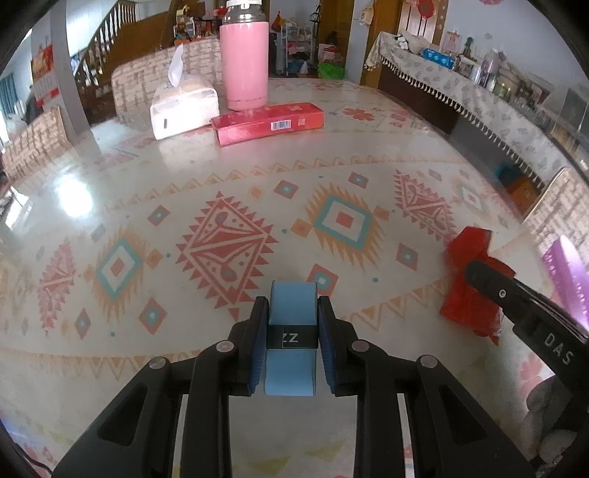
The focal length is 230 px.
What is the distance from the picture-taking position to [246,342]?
0.083 metres

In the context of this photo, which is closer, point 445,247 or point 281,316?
point 281,316

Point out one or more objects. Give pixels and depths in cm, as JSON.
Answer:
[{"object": "patterned table", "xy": [221, 206], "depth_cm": 17.8}, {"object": "blue packet", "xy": [292, 331], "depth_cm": 10.8}]

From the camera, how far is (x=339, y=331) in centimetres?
8.9

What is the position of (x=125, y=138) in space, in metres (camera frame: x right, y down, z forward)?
(-0.275, -0.174, 0.265)

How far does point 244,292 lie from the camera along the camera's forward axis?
136 mm

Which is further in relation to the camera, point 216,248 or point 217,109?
point 217,109

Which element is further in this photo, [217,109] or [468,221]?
[217,109]

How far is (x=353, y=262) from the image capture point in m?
0.153

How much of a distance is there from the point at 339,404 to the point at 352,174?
0.196 m

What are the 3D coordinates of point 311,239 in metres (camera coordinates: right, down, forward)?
(0.013, -0.004, 0.162)

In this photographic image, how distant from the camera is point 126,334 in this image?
111 millimetres

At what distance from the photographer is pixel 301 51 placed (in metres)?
2.677

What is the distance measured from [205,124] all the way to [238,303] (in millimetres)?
253

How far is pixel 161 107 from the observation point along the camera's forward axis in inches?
8.29

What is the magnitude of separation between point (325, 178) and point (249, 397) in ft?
0.608

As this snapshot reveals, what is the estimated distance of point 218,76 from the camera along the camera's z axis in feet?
1.875

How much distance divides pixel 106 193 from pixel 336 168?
0.845 ft
